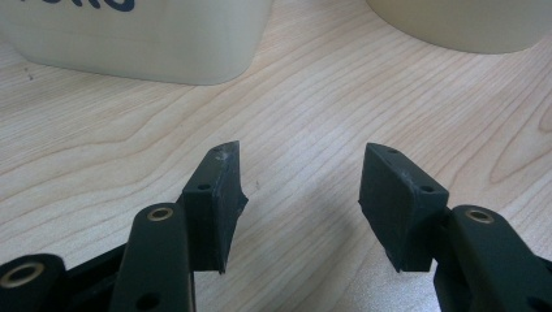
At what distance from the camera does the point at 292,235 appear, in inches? 4.3 in
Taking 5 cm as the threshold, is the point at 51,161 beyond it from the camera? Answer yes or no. yes
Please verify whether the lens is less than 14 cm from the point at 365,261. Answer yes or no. yes
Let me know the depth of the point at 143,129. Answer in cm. 13.7 cm
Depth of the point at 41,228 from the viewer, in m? 0.109 m
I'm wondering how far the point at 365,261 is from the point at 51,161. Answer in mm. 140 mm
